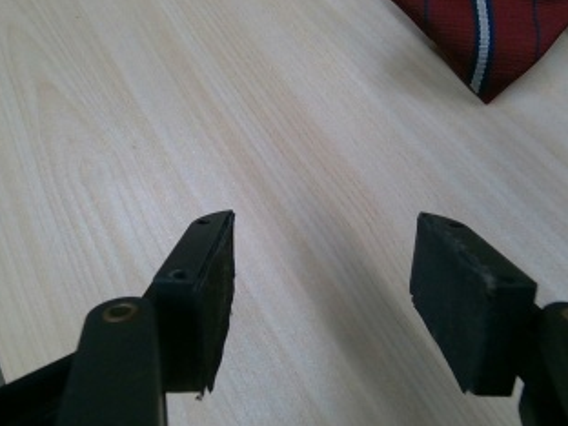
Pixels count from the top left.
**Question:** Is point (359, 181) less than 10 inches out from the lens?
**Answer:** Yes

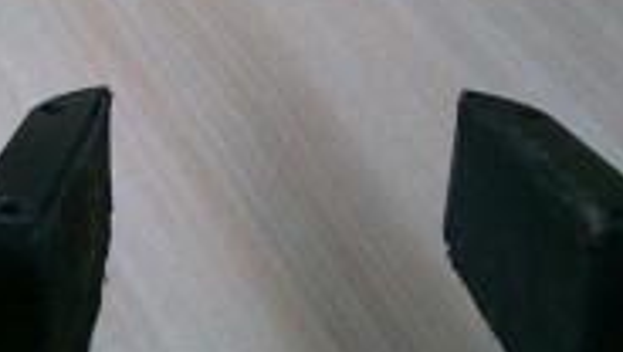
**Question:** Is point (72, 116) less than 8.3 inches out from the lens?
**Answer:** Yes

